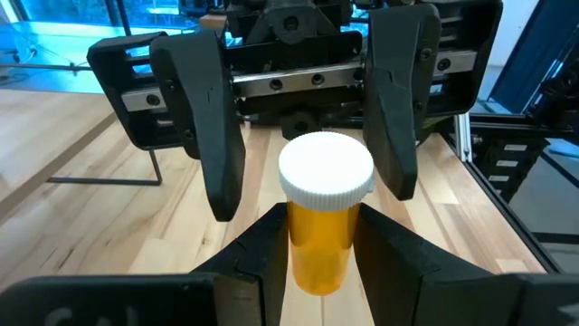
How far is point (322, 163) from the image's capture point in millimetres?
82

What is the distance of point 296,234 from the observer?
0.306ft

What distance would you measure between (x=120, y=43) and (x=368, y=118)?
114 millimetres

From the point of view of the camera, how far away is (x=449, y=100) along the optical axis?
162mm

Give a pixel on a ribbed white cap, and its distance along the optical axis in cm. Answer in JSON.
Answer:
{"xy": [326, 172], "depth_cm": 8.0}

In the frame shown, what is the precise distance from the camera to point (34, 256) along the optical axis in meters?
0.346

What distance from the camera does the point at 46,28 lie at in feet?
11.829

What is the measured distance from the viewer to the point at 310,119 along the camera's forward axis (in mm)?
162

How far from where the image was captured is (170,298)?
36mm

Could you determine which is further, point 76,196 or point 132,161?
point 132,161

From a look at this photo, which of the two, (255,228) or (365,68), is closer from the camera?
(255,228)

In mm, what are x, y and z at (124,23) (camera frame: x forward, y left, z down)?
(3558, 2063, -1739)

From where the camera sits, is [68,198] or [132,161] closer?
[68,198]

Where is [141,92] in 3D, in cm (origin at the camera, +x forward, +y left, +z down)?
(14.2, 7.4, -3.6)

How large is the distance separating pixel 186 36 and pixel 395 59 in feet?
0.274

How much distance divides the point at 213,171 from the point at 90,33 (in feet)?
15.009

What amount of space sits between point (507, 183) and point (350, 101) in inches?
28.82

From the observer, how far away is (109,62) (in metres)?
0.133
